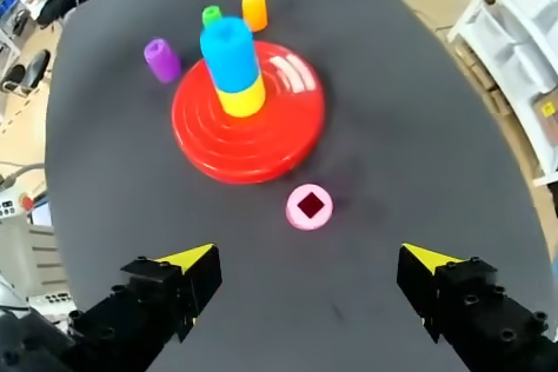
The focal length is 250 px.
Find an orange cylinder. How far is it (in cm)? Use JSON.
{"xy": [254, 4], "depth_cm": 26.1}
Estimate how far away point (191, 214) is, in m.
0.23
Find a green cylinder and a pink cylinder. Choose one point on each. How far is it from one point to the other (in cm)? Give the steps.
Green cylinder: at (212, 13), depth: about 24.7 cm
Pink cylinder: at (310, 207), depth: about 19.8 cm
Gap across the image: about 25.2 cm
Depth gap = 24.7 - 19.8 = 4.9 cm
Straight-line distance = sqrt(gap across the image^2 + depth gap^2) = sqrt(25.2^2 + 4.9^2) = 25.7 cm
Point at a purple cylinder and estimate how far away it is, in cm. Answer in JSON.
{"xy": [160, 57], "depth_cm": 22.9}
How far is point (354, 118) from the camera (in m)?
0.28
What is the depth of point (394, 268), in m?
0.24
